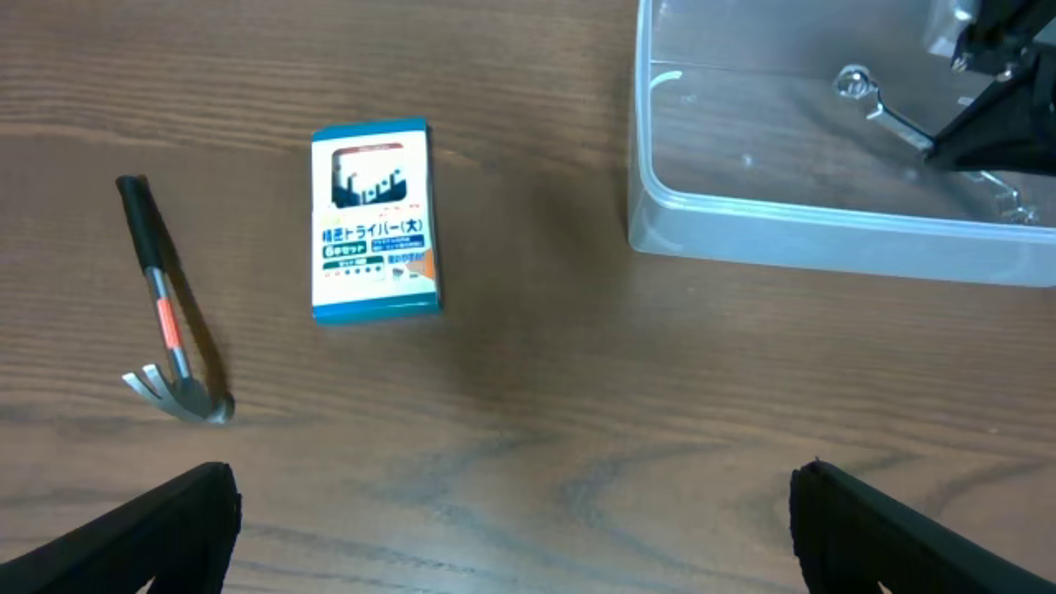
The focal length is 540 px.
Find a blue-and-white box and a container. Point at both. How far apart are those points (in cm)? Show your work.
Blue-and-white box: at (375, 279), depth ≈ 32.9 cm
Container: at (779, 183), depth ≈ 38.1 cm
Offset across the image ≈ 28.2 cm
Depth offset = 38.1 - 32.9 = 5.2 cm
Total distance = √(offset across the image² + depth offset²) = √(28.2² + 5.2²) = 28.7 cm
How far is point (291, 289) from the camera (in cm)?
34.9
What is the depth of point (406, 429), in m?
0.323
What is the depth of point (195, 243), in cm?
35.8
